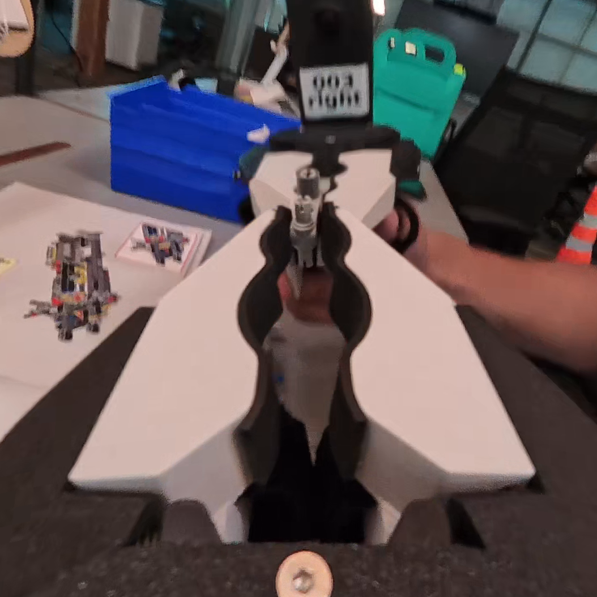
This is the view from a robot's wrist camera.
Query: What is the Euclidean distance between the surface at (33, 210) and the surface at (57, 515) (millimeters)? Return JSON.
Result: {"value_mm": 420}
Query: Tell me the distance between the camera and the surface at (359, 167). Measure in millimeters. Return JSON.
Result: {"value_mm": 199}
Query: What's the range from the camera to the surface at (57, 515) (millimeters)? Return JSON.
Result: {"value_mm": 63}
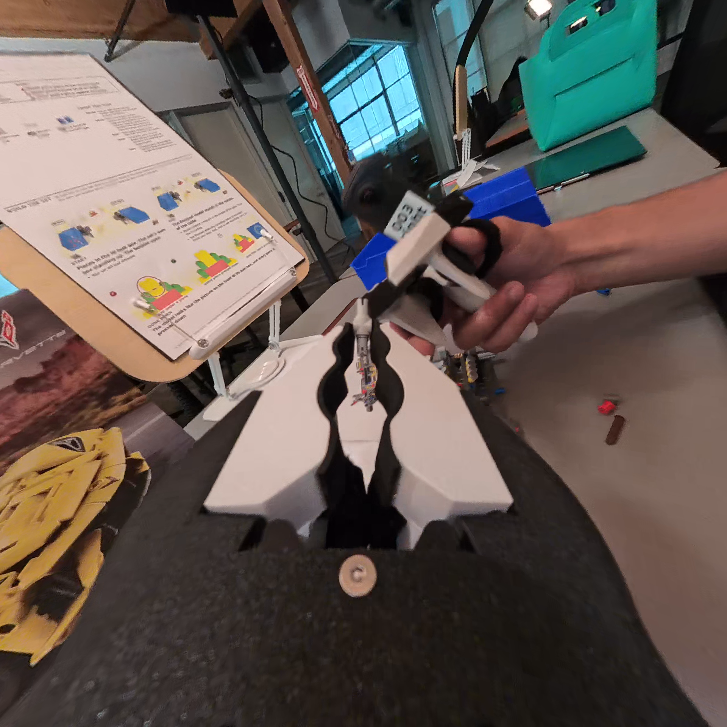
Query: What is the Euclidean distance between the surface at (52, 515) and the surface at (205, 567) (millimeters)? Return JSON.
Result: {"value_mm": 304}
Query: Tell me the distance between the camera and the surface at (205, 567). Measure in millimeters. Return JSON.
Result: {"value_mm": 54}
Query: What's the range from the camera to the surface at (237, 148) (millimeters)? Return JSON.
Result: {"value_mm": 4345}
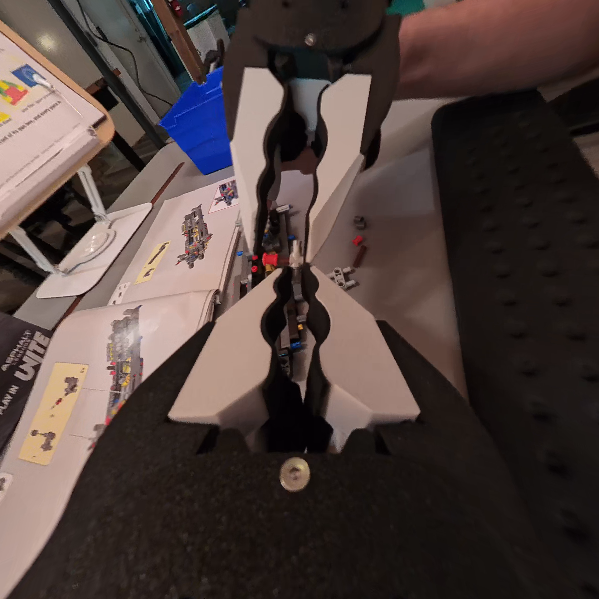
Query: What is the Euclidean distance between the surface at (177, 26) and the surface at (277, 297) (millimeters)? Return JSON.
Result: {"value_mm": 4740}
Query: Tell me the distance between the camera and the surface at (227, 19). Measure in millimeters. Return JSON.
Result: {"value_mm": 4515}
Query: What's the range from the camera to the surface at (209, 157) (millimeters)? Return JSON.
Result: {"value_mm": 463}
